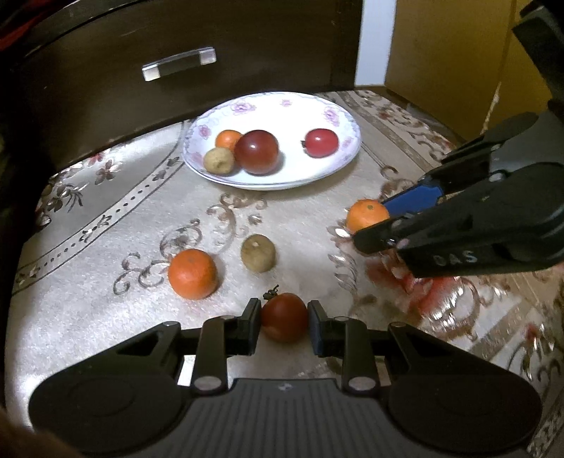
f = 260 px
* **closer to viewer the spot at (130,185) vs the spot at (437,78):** the spot at (130,185)
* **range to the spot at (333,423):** 5 centimeters
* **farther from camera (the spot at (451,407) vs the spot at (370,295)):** the spot at (370,295)
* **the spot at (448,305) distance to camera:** 16 centimeters
